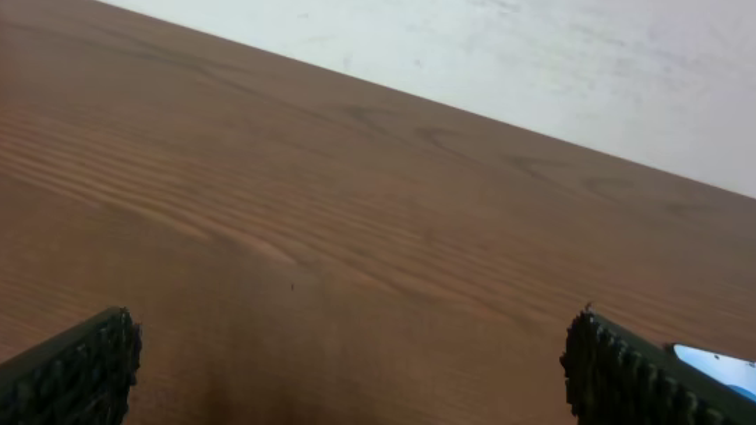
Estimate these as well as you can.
the phone lateral side relative to the gripper:
Right
forward TCP travel left to the phone:
16cm
